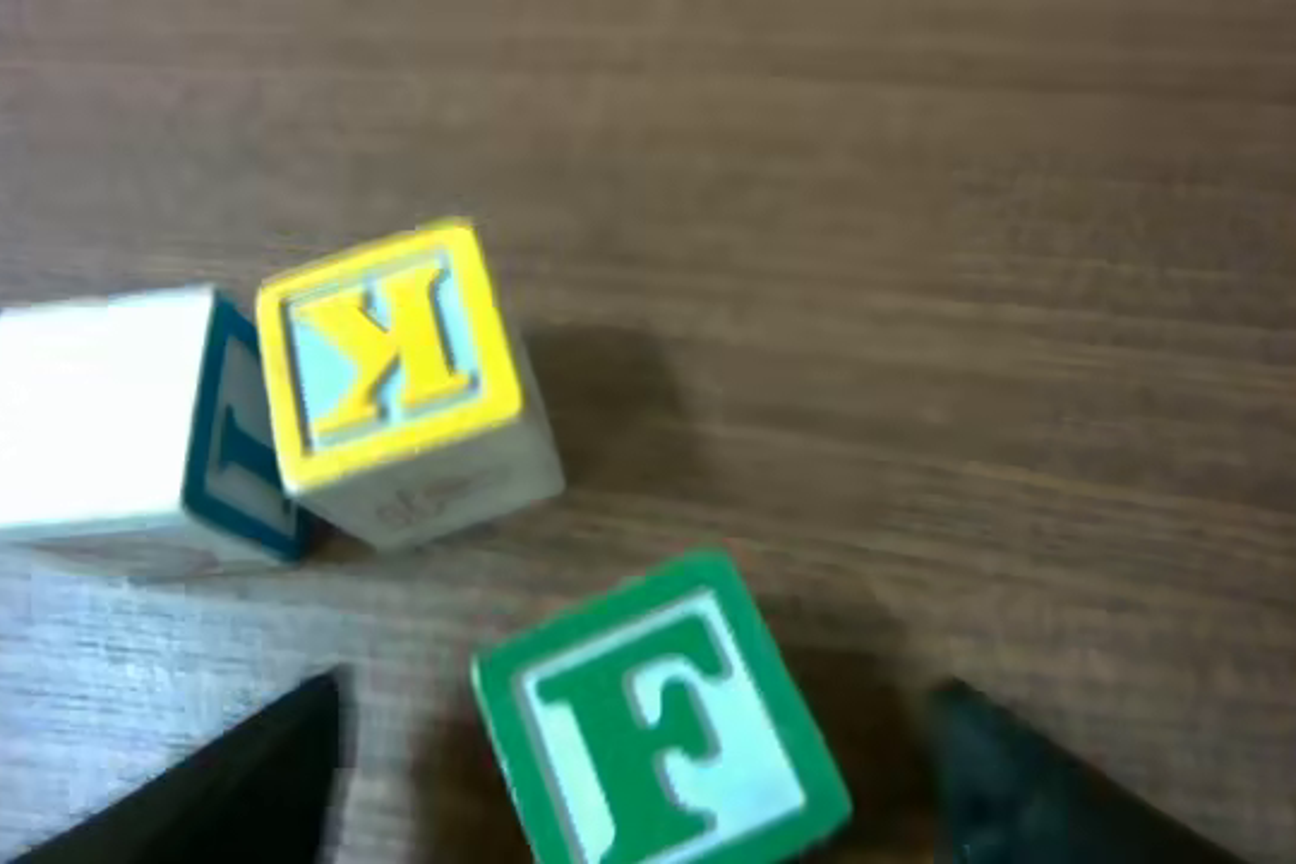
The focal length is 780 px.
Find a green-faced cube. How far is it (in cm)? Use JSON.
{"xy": [663, 754], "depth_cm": 7.7}
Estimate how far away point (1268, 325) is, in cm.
12.2
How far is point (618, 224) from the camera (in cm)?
13.8
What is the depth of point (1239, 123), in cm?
13.6
